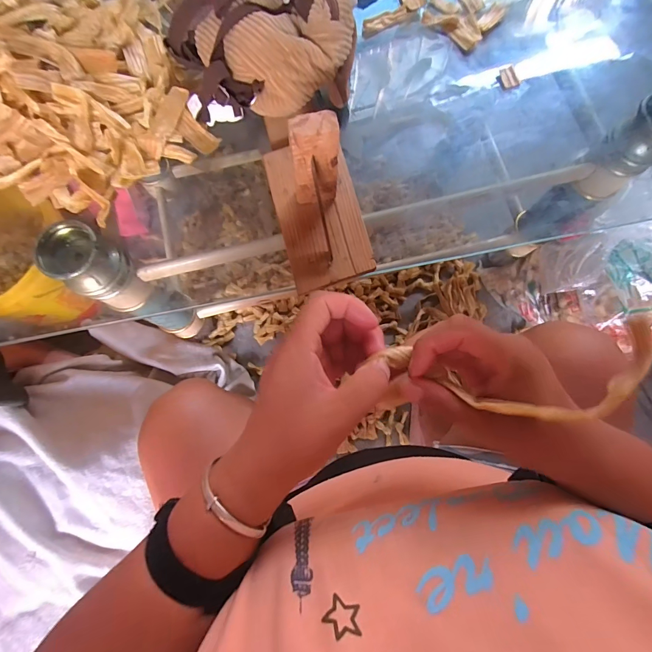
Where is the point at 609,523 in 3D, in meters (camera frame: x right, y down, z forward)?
(0.175, 0.122, 0.219)

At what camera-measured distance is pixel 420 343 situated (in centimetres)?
22.3

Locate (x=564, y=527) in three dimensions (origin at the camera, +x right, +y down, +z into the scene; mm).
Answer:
(146, 123, 217)

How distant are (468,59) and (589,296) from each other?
0.46 m

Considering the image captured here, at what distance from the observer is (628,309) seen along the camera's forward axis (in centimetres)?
62.9

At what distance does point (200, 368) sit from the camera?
0.78 metres

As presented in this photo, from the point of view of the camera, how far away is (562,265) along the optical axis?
2.108ft

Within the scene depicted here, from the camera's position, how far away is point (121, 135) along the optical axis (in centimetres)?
41.6

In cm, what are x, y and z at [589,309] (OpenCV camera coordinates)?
(48.3, -3.1, 65.1)

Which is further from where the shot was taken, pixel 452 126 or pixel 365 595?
pixel 452 126

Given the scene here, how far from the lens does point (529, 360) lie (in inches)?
8.33

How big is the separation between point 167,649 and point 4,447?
0.66 metres

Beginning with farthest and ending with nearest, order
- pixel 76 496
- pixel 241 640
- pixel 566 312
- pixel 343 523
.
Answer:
1. pixel 566 312
2. pixel 76 496
3. pixel 343 523
4. pixel 241 640

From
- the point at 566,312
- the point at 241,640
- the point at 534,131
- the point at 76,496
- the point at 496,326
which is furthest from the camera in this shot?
the point at 496,326

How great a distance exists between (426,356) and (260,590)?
0.583 feet

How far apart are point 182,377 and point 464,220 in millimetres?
804

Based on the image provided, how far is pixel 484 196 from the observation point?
42.7cm

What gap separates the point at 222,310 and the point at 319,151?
1.679 ft

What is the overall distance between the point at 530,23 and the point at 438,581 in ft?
2.81

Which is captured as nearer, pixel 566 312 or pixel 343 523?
pixel 343 523

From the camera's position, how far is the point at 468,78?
1.509ft

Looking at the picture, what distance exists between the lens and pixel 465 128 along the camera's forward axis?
448 millimetres

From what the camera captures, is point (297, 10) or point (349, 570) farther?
point (297, 10)
